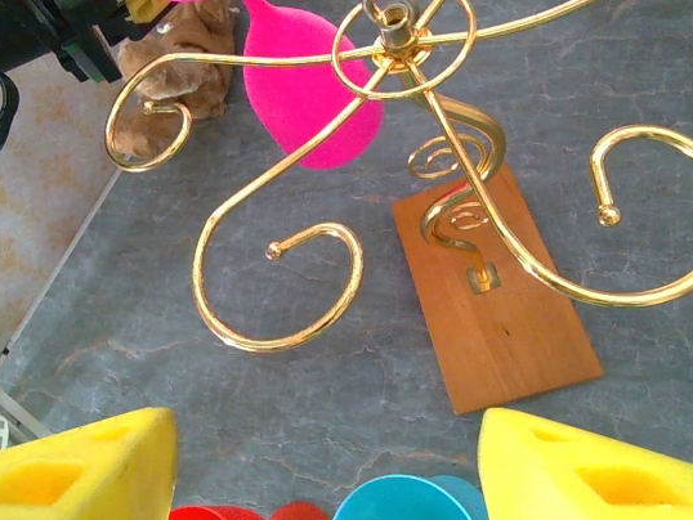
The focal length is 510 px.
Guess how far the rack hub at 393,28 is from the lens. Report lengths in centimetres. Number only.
18.8

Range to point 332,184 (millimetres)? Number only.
572

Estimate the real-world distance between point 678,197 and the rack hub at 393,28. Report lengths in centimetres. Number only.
37.9

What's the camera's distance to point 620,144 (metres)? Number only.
0.481

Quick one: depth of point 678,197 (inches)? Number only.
17.7

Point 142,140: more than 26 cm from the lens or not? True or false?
true

